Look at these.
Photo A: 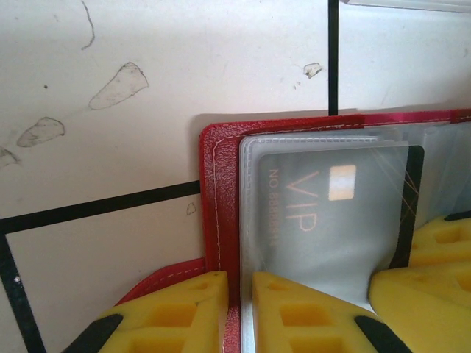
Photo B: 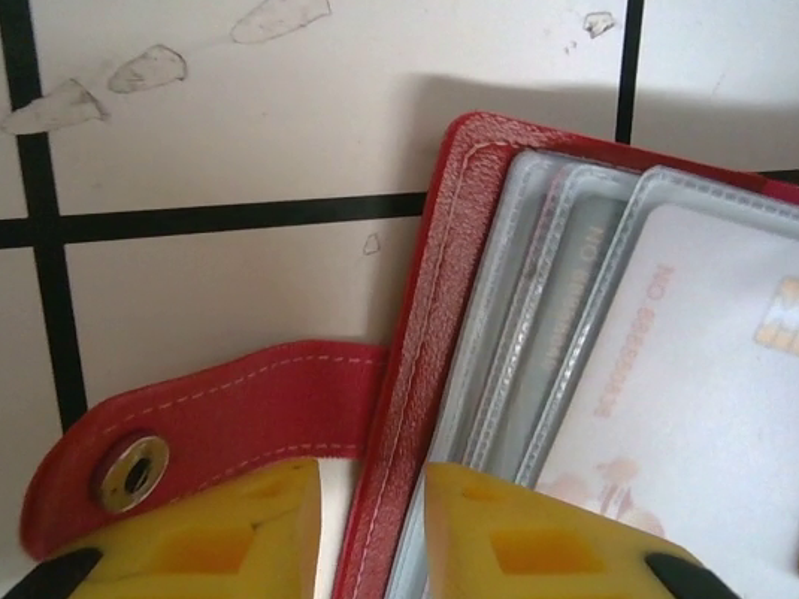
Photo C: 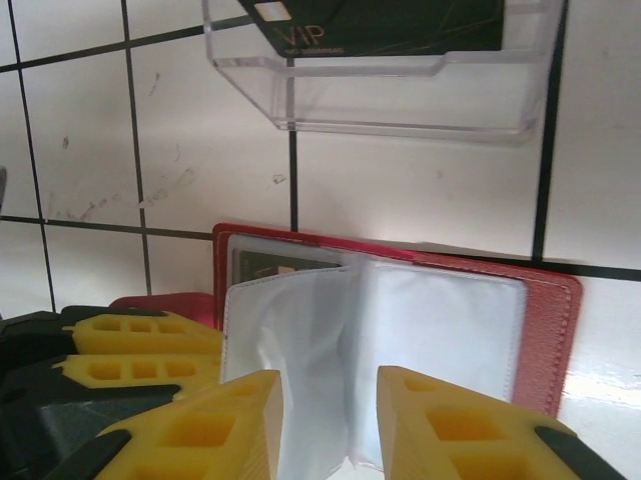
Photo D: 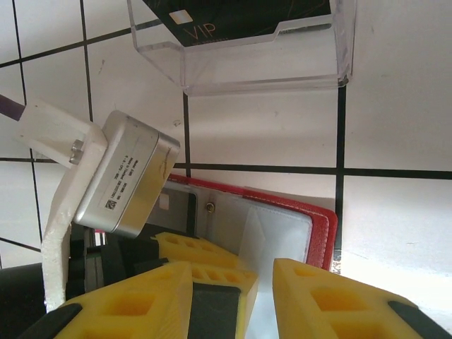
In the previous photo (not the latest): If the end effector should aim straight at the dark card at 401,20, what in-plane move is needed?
Right: 2 cm; up: 8 cm.

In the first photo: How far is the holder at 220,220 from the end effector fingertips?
2 cm.

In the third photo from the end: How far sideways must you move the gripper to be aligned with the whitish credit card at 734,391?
Right: 6 cm.

